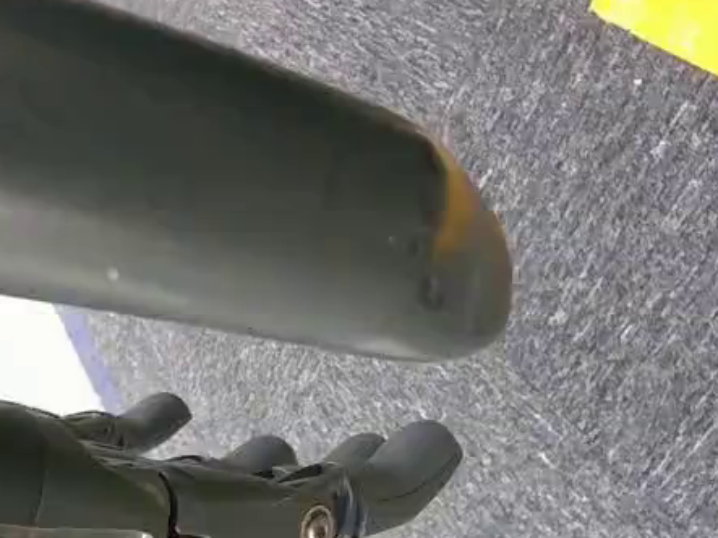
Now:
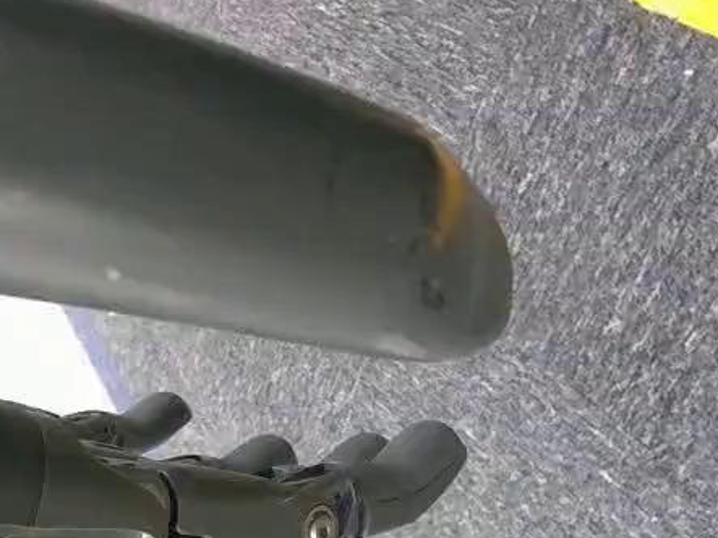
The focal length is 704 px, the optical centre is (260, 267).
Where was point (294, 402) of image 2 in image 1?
[260, 379]
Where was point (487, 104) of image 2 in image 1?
[455, 101]
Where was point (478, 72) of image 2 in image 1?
[449, 69]
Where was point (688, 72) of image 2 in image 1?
[637, 81]
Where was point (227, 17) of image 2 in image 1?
[216, 2]
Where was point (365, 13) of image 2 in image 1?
[347, 6]
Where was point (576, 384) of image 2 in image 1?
[521, 371]
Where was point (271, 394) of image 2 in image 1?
[239, 371]
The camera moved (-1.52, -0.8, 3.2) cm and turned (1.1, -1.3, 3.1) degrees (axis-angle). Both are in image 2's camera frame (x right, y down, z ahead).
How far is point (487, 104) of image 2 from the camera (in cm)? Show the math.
In image 1: (455, 101)
Lens distortion: small
Corrected for the turn = (455, 101) rotated by (-1.1, 1.3, -3.1) degrees = (462, 103)
Shift in x = 462 - 487 = -25 px
Pixels from centre = 462 - 260 = 202 px
Depth = (focal length * move right - pixels from centre * move ahead) / shift = (704 * (-1.52) - 202 * 3.2) / (-25) = (-1070.08 - 646.4) / (-25) = -1716.48 / (-25) = 68.7 cm
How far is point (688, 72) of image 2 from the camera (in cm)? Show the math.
In image 1: (637, 81)
Lens distortion: small
Corrected for the turn = (637, 81) rotated by (-1.1, 1.3, -3.1) degrees = (645, 73)
Shift in x = 645 - 688 = -43 px
Pixels from centre = 645 - 260 = 385 px
Depth = (focal length * move right - pixels from centre * move ahead) / shift = (704 * (-1.52) - 385 * 3.2) / (-43) = (-1070.08 - 1232) / (-43) = -2302.08 / (-43) = 53.5 cm
